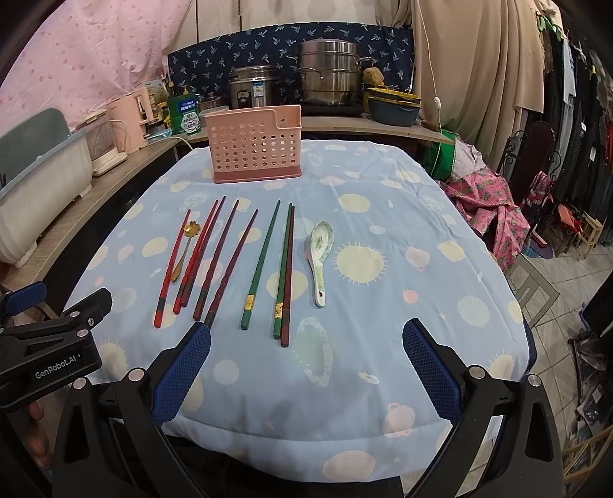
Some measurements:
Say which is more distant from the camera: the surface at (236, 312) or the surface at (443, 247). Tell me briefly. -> The surface at (443, 247), it's more distant.
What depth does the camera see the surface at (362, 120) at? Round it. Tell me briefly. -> Approximately 86 cm.
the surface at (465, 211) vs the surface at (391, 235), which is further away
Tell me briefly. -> The surface at (465, 211) sits farther back.
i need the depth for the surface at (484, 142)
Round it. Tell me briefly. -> Estimated at 97 cm.
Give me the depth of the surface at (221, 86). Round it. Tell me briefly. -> 107 cm or so.
